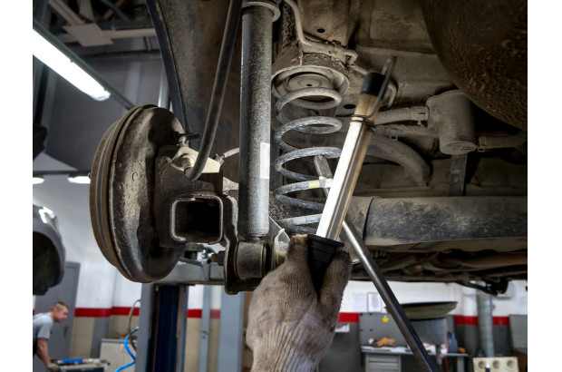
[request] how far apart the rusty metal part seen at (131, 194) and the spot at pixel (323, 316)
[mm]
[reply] 322 mm
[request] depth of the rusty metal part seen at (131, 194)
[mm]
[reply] 997 mm
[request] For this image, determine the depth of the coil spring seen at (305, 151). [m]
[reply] 1.154 m
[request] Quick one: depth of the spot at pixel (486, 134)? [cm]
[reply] 117.3 cm
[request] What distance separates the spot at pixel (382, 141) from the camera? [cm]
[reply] 126.3 cm
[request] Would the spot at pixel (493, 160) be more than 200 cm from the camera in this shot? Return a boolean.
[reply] false
